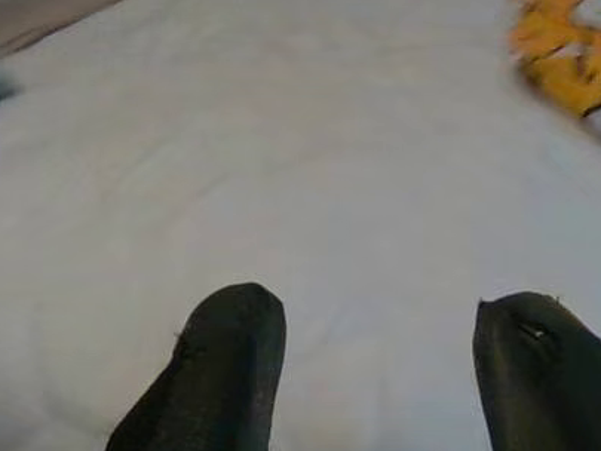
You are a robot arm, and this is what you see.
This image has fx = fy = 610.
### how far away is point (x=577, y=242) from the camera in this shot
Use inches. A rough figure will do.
around 16 inches

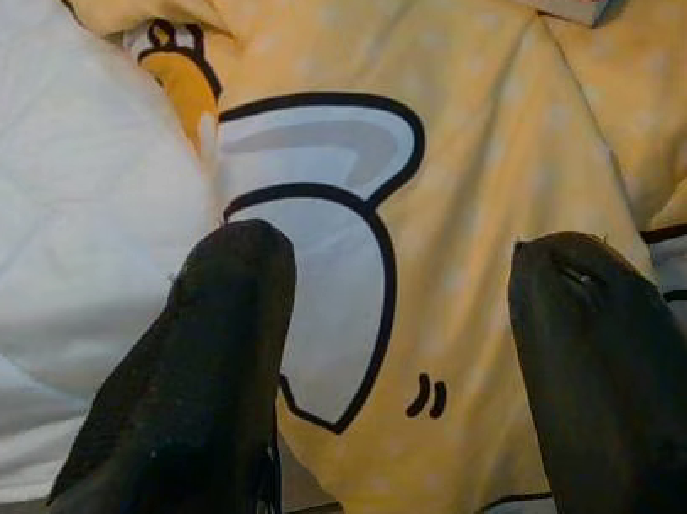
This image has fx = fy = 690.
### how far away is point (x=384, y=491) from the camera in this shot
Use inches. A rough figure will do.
around 14 inches

